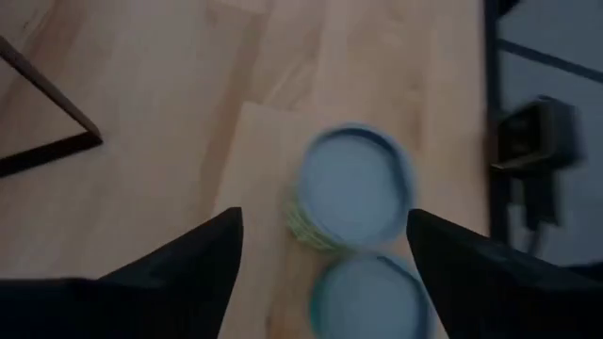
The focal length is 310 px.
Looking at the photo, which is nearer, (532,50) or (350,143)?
(350,143)

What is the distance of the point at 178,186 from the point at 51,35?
4.94 inches

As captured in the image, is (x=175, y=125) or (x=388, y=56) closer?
(x=175, y=125)

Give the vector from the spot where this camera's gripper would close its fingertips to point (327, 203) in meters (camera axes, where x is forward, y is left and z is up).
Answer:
(0.037, -0.001, 0.004)

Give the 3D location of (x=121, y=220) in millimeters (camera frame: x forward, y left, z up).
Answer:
(168, 101, -27)

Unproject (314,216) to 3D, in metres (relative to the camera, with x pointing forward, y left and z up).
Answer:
(0.143, -0.005, -0.020)

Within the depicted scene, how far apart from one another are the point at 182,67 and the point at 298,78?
79mm

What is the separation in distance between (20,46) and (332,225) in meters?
0.213

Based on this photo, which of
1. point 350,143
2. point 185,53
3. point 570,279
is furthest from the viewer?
point 185,53

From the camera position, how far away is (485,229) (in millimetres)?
222

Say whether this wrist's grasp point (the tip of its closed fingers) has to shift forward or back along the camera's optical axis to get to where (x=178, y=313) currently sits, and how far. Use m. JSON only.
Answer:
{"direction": "back", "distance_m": 0.049}

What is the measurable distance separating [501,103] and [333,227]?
216 mm

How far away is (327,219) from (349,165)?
0.100 ft

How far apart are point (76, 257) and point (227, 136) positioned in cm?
10.5

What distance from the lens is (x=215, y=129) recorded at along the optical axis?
0.195 metres

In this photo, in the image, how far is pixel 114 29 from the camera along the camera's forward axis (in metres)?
0.198

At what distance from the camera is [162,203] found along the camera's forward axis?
0.175 m

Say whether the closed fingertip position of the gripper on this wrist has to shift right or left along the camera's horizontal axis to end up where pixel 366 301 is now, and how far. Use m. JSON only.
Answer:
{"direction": "right", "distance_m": 0.023}

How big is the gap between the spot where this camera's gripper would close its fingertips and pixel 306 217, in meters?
0.036

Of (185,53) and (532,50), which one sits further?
(532,50)

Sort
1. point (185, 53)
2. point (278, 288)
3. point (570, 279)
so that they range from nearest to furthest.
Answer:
point (570, 279) → point (278, 288) → point (185, 53)

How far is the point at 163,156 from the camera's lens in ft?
0.600

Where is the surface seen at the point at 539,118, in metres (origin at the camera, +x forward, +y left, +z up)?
(0.203, -0.159, 0.037)

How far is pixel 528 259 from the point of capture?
6.9cm

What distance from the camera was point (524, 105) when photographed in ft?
0.708

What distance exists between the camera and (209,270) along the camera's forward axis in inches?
2.94

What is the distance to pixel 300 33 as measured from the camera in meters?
0.232
